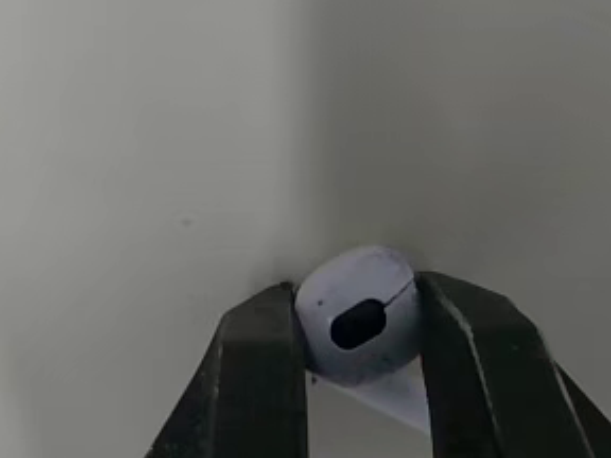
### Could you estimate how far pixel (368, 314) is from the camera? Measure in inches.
3.8 inches, roughly.

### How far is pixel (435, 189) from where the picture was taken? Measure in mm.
Pixel (435, 189) sits about 97 millimeters away.

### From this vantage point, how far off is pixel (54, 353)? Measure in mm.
Its depth is about 102 millimeters.

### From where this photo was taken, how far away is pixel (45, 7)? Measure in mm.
86 millimeters, roughly.

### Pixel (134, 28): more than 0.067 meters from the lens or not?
yes

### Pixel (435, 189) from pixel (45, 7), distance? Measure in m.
Approximately 0.048 meters.

